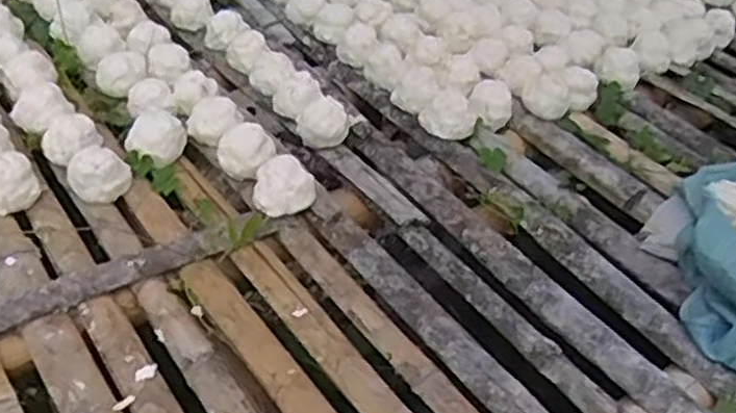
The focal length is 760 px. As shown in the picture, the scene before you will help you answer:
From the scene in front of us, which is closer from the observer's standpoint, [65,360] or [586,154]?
[65,360]

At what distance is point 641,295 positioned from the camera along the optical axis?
33.24 inches

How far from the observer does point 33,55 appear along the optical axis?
3.547 ft

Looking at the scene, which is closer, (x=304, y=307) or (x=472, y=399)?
(x=472, y=399)

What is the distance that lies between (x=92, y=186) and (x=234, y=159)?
17.2 cm

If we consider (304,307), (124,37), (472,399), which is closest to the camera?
(472,399)

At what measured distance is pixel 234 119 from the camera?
1017 mm

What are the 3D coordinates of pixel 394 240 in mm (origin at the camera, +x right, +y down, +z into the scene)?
(32, 42, 912)

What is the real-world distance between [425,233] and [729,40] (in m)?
0.708

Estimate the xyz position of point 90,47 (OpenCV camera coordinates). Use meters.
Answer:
(-0.408, -0.234, 1.126)

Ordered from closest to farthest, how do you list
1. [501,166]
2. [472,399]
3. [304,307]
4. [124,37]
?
1. [472,399]
2. [304,307]
3. [501,166]
4. [124,37]

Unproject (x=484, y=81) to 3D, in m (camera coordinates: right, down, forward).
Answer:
(0.169, -0.181, 1.089)

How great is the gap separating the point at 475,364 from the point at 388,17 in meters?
0.627

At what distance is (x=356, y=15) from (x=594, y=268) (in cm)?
59.0

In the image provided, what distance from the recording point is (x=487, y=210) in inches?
36.88

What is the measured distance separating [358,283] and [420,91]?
0.353 meters

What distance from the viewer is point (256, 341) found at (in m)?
0.798

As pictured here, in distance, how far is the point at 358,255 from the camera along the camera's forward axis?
89.2cm

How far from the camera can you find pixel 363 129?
106.1 cm

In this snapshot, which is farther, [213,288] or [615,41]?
[615,41]

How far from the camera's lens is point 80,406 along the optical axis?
0.728 metres

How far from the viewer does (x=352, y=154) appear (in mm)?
1020

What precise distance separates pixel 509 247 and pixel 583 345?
154 mm
